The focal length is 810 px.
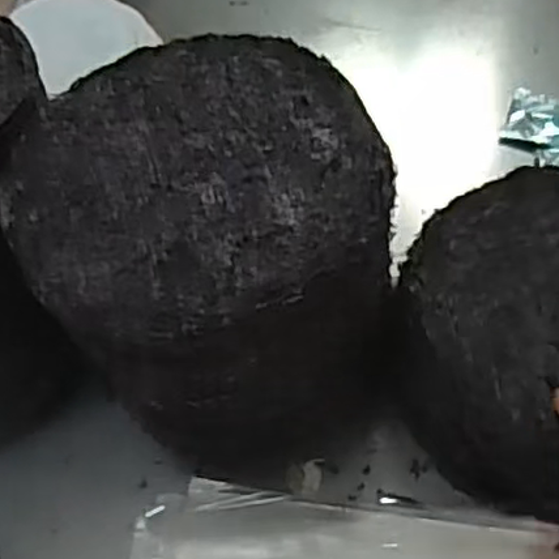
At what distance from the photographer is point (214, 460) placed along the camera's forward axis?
56.0cm

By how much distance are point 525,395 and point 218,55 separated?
0.276 metres

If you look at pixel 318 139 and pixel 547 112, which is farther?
pixel 547 112

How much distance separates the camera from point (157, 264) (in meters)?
0.429

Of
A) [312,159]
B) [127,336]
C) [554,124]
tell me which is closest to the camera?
[127,336]

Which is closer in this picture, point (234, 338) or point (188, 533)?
point (234, 338)

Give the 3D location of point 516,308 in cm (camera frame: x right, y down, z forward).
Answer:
(15.2, 1.9, 51.4)

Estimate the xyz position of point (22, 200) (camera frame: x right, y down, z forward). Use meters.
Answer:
(-0.140, -0.042, 0.460)

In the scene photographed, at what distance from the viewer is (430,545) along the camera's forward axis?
47.7cm

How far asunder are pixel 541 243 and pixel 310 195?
18.4 cm

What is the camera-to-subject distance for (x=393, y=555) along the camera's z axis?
1.560 feet

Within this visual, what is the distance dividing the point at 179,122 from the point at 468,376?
0.226 m

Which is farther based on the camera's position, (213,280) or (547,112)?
(547,112)

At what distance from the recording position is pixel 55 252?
44.3 centimetres

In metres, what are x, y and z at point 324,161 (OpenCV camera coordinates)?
(0.025, -0.064, 0.454)

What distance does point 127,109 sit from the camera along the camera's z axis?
491mm

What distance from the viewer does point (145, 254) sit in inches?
17.15

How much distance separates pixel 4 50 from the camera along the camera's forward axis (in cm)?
53.1

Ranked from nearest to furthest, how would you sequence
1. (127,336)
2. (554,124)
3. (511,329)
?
(127,336) → (511,329) → (554,124)

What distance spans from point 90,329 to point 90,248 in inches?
1.96

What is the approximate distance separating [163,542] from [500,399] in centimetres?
22.7

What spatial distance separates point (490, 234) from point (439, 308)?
0.229 ft

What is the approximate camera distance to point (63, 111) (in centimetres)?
49.2
